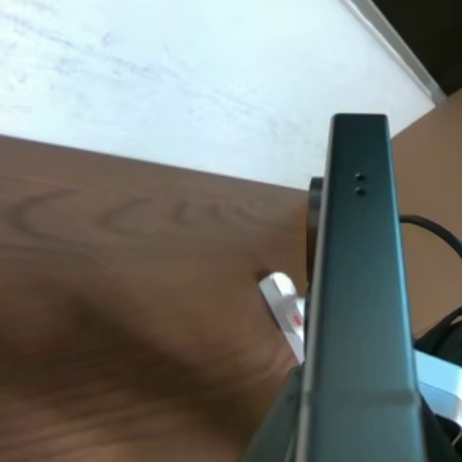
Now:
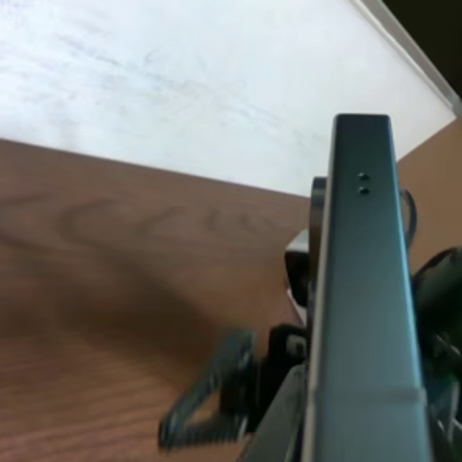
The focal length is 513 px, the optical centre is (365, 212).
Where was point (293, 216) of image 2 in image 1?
[268, 206]
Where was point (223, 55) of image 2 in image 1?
[189, 38]
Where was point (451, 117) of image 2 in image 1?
[430, 105]
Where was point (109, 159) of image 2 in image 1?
[67, 147]
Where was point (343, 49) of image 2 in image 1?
[317, 34]
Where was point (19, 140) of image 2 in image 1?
out of view
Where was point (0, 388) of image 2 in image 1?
out of view
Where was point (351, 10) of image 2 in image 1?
out of view
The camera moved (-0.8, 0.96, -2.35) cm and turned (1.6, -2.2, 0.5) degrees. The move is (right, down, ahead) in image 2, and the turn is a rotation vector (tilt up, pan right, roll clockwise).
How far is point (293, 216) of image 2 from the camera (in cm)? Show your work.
Match in image 1: (268, 206)
Lens distortion: small
Without the rotation = (268, 206) rotated by (-1.6, 2.2, -0.5) degrees = (288, 221)
Disparity in x = 288 - 293 = -5 px, too small to triangulate
Estimated depth ≈ 103.1 cm
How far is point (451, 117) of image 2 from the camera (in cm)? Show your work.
Match in image 1: (430, 105)
Lens distortion: small
Without the rotation = (430, 105) rotated by (-1.6, 2.2, -0.5) degrees = (449, 119)
Disparity in x = 449 - 451 = -2 px, too small to triangulate
Estimated depth ≈ 117.4 cm
